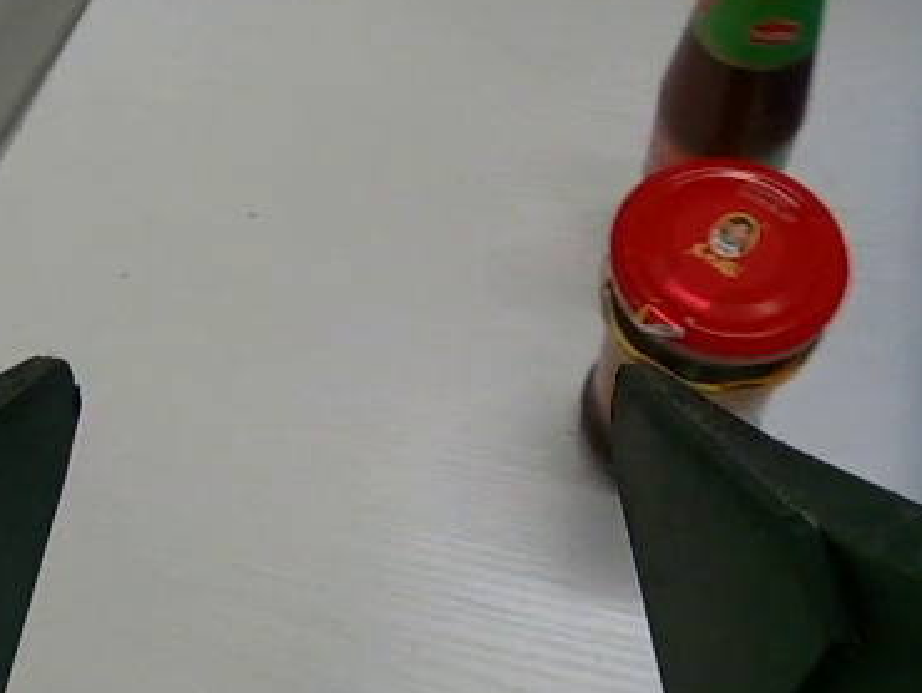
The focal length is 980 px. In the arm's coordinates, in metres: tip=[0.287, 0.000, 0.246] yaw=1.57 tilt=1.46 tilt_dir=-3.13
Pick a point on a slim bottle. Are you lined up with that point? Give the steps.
Slim bottle: pixel (761, 16)
Where the gripper would land if lowered vertically: (401, 682)
Offset right in the image ≈ 0.118 m
Offset up in the image ≈ 0.164 m
Image right, in the arm's axes = (cos(yaw), sin(yaw)) = (cos(1.57), sin(1.57)) = (0.001, 1.000)
Image up, in the arm's axes = (-sin(yaw), cos(yaw)) = (-1.000, 0.001)
Move = offset right × image right + offset up × image up = 0.118 × (0.001, 1.000) + 0.164 × (-1.000, 0.001) = (-0.164, 0.118) m
Target = tip + move = (0.287, 0.000) + (-0.164, 0.118) = (0.123, 0.118) m
Length of the move = √((-0.164)² + 0.118²) = 0.202 m
Lined up (within 0.02 m)? 0.202 ≥ 0.02, so no
